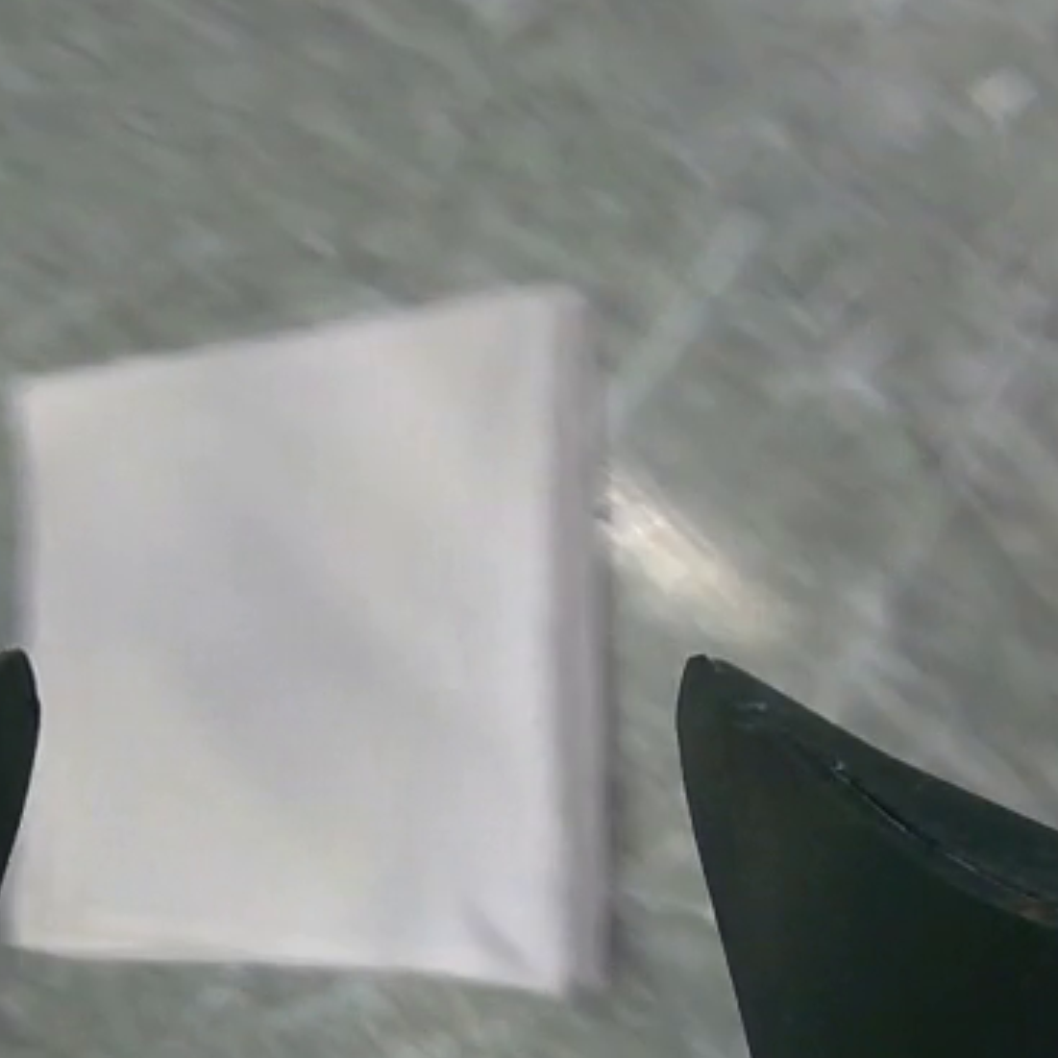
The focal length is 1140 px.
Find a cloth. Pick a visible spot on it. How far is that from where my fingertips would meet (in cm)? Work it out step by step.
Where the fingertips would meet: at (350, 685), depth ≈ 14.9 cm
Cloth: at (315, 601), depth ≈ 44.3 cm
Ahead = object depth - fingertip depth = 44.3 - 14.9 = 29.4 cm
Right of the fingertips ≈ -2.4 cm
Down from the fingertips ≈ 0.4 cm
Distance = √(ahead² + right² + down²) = √(29.4² + (-2.4)² + 0.4²) = 29.5 cm
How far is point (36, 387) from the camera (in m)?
0.515
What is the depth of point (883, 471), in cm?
37.3
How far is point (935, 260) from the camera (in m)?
0.378
